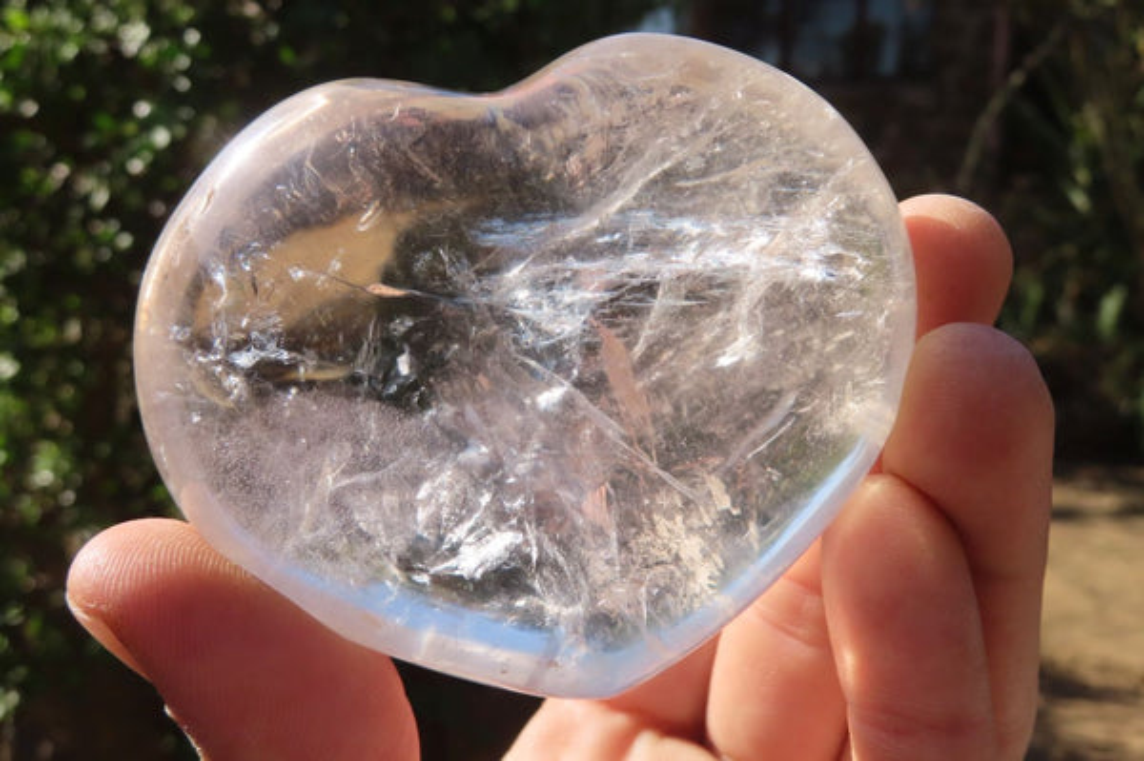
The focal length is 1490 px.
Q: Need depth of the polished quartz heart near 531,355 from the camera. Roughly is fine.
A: ~6 inches
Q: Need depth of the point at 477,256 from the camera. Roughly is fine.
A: ~6 inches
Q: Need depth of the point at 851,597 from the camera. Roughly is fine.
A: ~6 inches
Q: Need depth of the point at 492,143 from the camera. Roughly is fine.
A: ~6 inches
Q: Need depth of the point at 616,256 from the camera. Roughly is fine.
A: ~6 inches
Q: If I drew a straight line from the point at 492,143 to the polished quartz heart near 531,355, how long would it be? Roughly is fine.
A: ~1 inch
